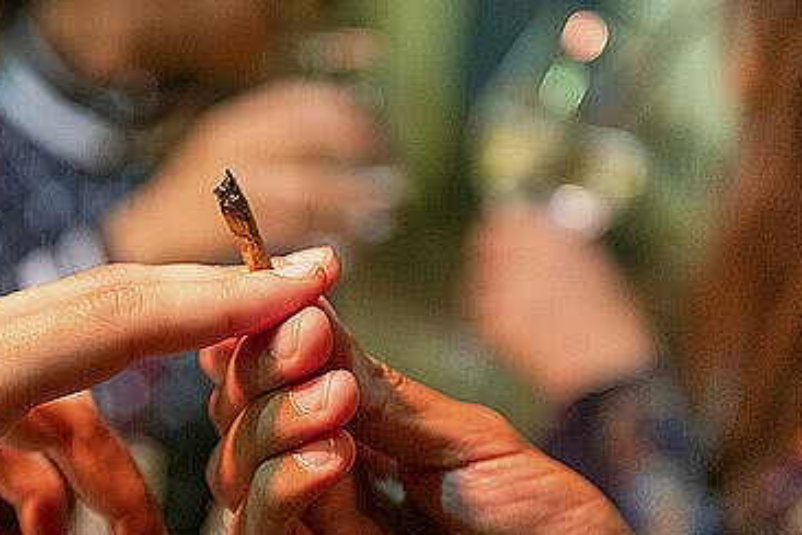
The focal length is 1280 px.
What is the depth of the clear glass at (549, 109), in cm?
87.3
